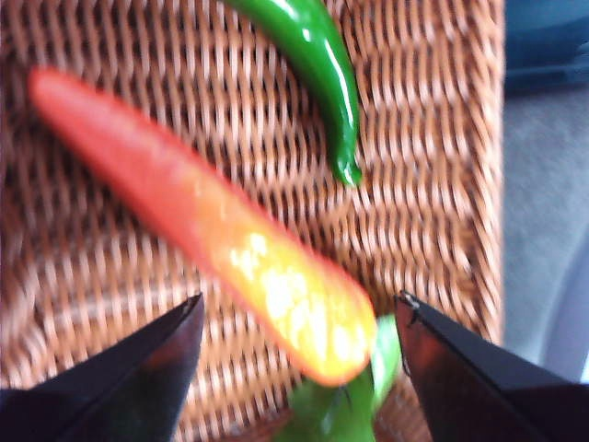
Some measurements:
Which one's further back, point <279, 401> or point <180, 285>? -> point <180, 285>
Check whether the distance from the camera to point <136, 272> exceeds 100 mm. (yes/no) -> yes
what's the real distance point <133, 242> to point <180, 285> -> 24 mm
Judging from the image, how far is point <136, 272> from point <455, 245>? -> 125 mm
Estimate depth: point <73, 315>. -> 146 mm
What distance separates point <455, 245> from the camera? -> 172 mm
